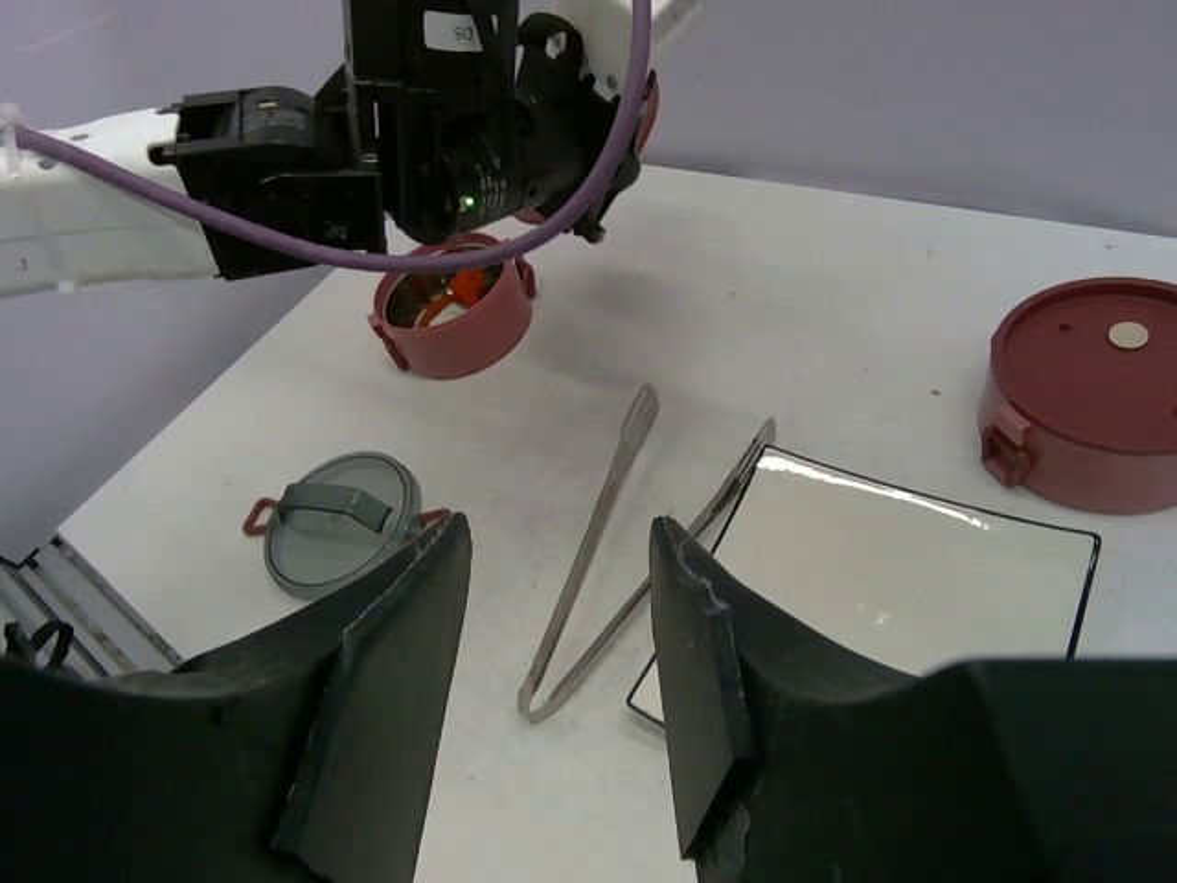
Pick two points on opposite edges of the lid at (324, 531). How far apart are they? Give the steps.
Real span ≈ 14.2 cm
Opposite edges: (269, 567), (411, 475)
Apparent span = √((411 − 269)² + (567 − 475)²) = 169 px
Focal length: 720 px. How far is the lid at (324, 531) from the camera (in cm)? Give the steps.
Depth = focal length × real span ÷ apparent span = 720 × 14.2 ÷ 169 = 60.5 cm
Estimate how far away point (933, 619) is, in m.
0.435
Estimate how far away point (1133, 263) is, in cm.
56.4
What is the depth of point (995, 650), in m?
0.414
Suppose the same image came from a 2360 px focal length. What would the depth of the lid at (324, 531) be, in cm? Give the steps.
Depth = focal length × real span ÷ apparent span = 2360 × 14.2 ÷ 169 = 198.3 cm
